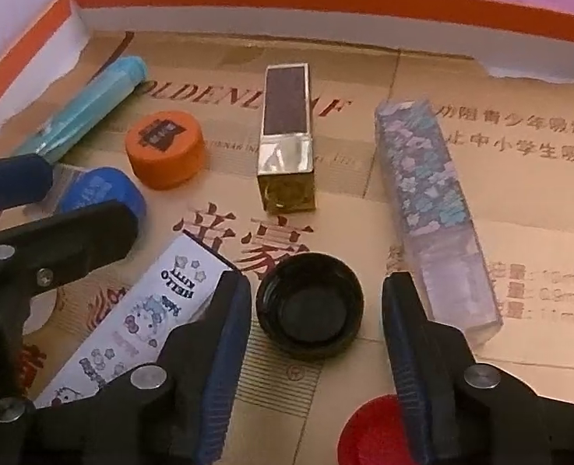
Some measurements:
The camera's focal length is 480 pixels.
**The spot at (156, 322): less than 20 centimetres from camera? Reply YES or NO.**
YES

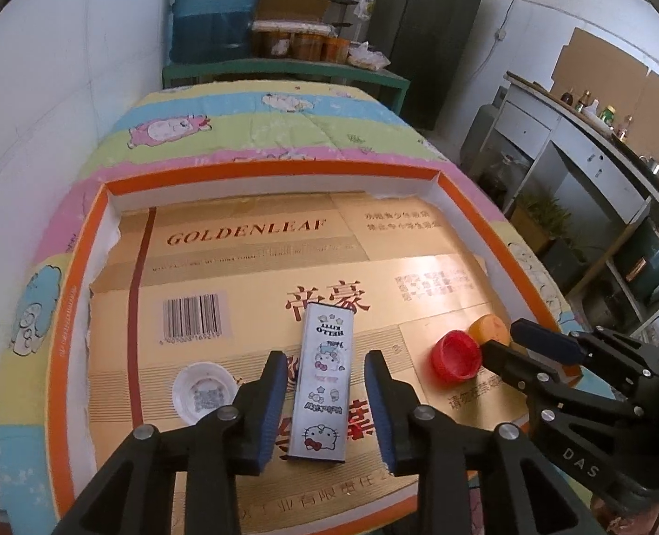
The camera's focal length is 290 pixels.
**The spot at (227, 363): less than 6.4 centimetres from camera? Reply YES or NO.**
NO

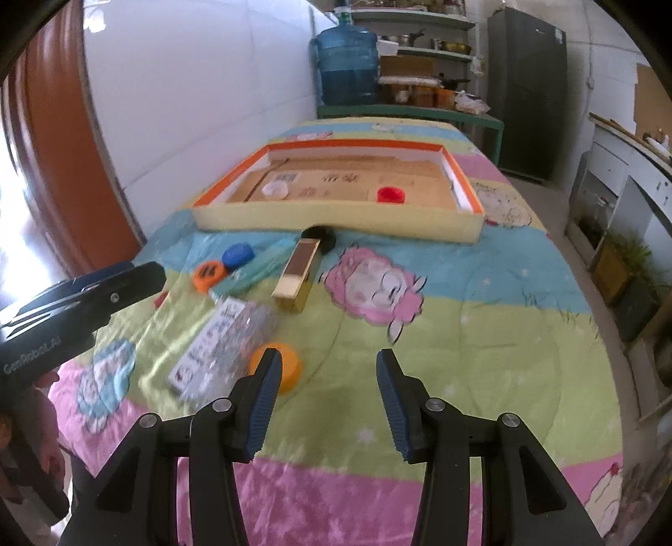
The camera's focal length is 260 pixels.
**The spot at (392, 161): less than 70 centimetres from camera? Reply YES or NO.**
YES

